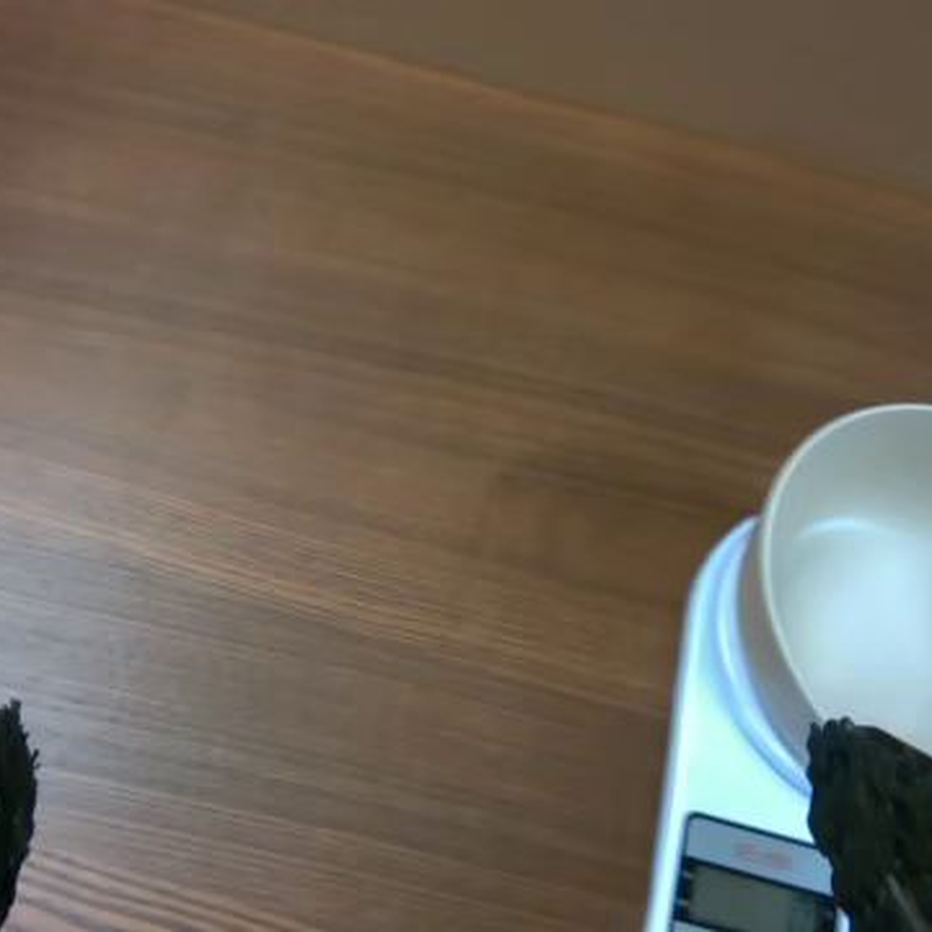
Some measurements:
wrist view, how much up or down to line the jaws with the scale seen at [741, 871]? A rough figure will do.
22 centimeters down
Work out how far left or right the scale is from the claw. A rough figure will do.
12 centimeters to the right
